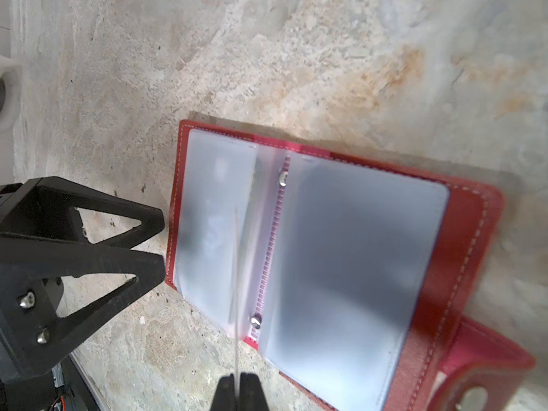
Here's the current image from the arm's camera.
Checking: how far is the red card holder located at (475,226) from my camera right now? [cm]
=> The red card holder located at (475,226) sits about 10.4 cm away.
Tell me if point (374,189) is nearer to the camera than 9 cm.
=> No.
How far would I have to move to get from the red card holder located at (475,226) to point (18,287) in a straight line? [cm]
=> Roughly 18.9 cm in a straight line.
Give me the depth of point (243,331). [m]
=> Point (243,331) sits about 0.164 m away.
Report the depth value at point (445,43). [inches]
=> The camera is 4.4 in from point (445,43).
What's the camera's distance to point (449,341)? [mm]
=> Point (449,341) sits about 109 mm away.
